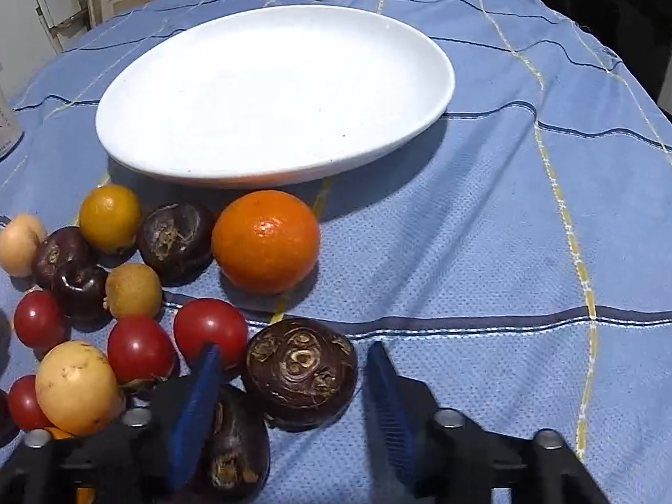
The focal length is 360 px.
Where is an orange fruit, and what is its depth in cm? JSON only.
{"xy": [265, 235], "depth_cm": 13.5}
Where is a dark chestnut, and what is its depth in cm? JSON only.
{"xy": [301, 368], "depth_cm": 11.8}
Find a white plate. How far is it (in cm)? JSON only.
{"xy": [263, 97], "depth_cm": 24.2}
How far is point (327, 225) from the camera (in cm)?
18.0
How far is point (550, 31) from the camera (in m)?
0.31
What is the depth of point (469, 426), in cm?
7.2
